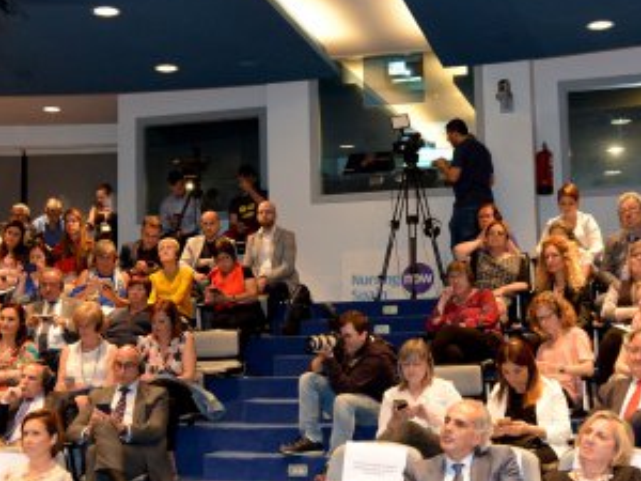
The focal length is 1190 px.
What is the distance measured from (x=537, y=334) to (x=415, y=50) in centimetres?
487

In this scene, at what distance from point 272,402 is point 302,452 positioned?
0.87m

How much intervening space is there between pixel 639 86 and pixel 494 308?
12.4 feet

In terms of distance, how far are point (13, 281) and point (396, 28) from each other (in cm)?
412

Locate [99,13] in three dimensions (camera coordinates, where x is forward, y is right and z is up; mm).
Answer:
(8820, -1635, 1672)

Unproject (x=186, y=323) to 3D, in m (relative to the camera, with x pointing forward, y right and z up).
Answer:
(8.31, -0.94, -0.58)

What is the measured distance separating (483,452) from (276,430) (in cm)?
244

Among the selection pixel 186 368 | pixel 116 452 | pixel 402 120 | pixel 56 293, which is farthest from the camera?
pixel 402 120

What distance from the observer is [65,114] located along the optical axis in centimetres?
1341

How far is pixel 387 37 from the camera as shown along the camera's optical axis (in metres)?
11.0

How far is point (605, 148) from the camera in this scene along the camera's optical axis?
10519 millimetres

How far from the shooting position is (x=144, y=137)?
11.8m

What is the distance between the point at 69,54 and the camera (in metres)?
9.89

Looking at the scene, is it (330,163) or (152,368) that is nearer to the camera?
(152,368)

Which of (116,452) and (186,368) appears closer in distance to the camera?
(116,452)

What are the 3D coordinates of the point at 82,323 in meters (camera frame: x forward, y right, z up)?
(7.30, -1.47, -0.51)

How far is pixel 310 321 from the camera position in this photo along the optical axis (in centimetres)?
909

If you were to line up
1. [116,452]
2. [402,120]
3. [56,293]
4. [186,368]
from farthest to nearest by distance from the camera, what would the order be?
[402,120] > [56,293] > [186,368] > [116,452]

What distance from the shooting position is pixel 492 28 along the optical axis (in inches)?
374

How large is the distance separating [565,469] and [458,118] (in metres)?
5.64

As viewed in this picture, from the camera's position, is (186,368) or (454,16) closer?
(186,368)

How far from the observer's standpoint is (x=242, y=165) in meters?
11.4

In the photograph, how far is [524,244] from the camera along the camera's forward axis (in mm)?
10593
